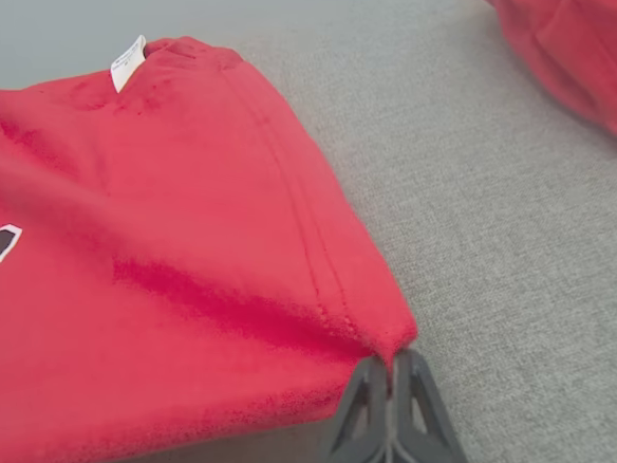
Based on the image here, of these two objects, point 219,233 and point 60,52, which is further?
point 60,52

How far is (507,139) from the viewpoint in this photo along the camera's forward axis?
0.195m

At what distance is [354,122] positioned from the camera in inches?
9.15

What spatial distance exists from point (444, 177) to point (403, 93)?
6.5 cm

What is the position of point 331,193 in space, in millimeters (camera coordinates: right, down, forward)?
(7, -11, 169)

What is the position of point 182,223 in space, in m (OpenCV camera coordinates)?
(-0.040, -0.002, 0.176)

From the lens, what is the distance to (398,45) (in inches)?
10.97

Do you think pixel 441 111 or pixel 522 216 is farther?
pixel 441 111

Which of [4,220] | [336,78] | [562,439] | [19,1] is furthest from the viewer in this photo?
[19,1]

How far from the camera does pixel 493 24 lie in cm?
26.5

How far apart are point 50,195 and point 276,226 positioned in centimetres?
9.2

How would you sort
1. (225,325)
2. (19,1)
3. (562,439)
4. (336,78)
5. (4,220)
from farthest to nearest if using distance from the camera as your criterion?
(19,1), (336,78), (4,220), (225,325), (562,439)

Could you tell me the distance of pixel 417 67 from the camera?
10.07 inches

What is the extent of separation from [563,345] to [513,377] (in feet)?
0.055

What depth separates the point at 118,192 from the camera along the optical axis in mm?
202

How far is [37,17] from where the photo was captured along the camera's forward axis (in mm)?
653

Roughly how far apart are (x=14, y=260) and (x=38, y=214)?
19 mm

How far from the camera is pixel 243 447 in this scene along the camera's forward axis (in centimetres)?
13.4

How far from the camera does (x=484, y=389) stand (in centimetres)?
12.7

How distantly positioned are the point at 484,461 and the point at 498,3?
18.8cm

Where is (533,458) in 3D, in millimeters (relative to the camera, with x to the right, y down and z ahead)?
(53, 53, 112)

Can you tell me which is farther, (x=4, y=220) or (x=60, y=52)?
(x=60, y=52)

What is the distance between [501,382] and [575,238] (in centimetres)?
5.6
